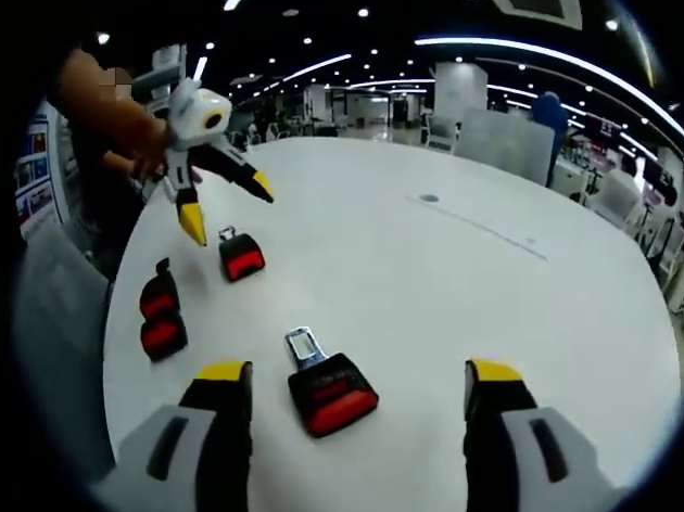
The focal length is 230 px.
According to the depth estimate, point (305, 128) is 486.0 cm from the camera.
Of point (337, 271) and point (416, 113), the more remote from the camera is point (416, 113).
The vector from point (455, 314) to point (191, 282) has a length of 31.8 cm.
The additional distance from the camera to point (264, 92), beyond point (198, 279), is 460.2 cm.
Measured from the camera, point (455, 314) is 19.9 cm away.
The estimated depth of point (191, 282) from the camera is 25.8 cm.
